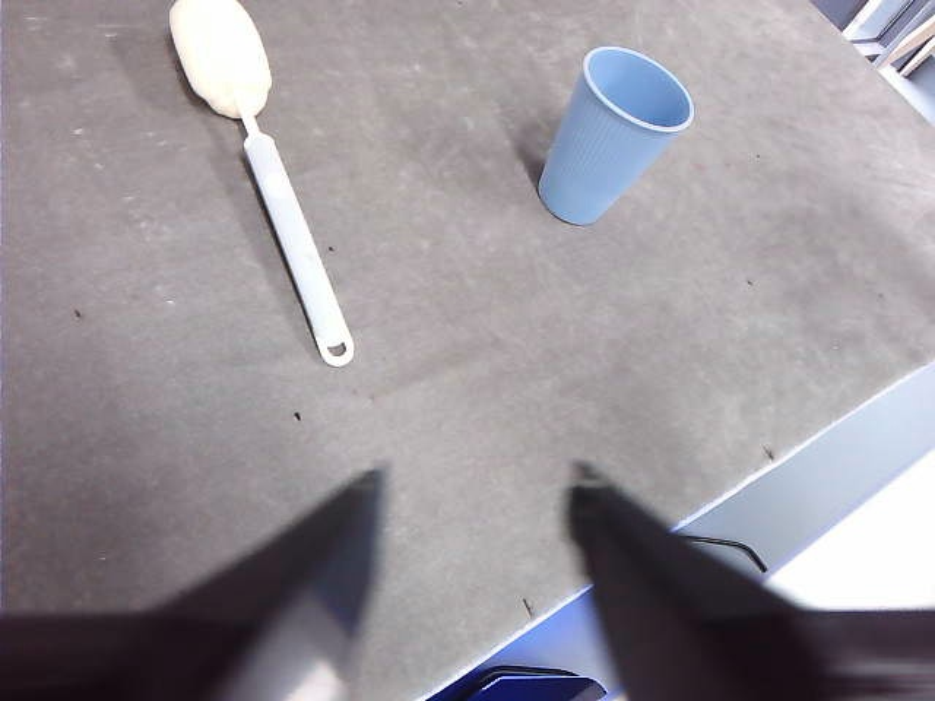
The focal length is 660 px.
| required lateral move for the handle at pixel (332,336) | Left. |
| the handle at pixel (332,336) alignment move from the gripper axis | Left 84 mm; down 53 mm. |
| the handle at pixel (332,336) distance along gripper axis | 252 mm. |
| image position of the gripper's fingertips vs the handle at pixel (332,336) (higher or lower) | Lower. |
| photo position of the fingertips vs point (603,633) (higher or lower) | Higher. |
